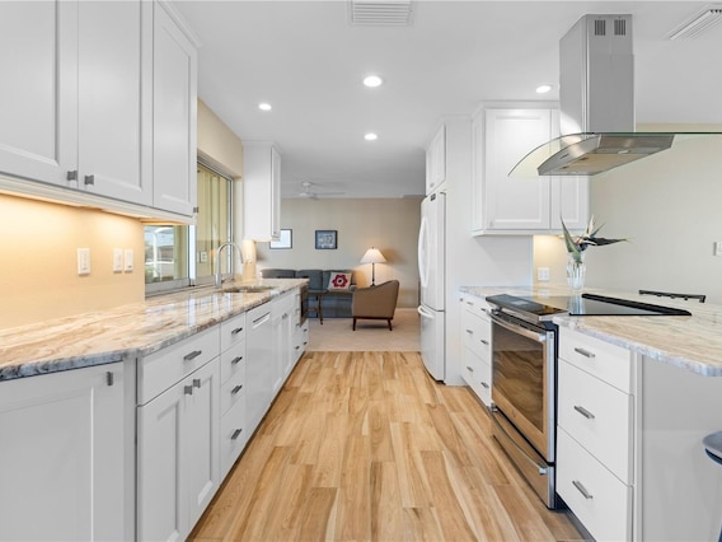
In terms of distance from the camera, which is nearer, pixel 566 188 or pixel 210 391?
pixel 210 391

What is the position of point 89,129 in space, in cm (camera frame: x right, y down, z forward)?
(-100, -52, 142)

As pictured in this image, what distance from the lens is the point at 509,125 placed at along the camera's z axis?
3.24 m

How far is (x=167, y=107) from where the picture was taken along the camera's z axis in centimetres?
197

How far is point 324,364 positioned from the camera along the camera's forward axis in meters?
4.21

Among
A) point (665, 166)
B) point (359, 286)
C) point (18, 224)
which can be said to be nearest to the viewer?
point (18, 224)

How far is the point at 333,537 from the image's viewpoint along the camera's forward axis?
1579 mm

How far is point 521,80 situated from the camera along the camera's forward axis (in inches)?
111

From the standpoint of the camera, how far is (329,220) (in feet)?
27.8

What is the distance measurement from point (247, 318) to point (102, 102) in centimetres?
124

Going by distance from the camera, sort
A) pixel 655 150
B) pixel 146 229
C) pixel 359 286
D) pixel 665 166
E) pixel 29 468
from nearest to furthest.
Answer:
pixel 29 468
pixel 655 150
pixel 146 229
pixel 665 166
pixel 359 286

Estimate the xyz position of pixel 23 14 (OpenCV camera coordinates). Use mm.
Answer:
(-1009, -766, 1147)

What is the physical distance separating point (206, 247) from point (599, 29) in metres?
3.40

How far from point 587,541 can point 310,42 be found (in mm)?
2877

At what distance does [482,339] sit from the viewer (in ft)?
9.27

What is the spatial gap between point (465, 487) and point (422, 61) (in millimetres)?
2562

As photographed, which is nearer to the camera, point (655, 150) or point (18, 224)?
point (18, 224)

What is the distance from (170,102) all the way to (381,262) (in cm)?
638

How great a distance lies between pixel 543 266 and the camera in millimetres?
3598

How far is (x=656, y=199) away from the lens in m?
3.57

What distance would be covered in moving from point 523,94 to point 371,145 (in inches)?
73.5

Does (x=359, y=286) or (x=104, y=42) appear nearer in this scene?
(x=104, y=42)

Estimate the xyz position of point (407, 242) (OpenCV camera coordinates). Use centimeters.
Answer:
(103, -63, 840)
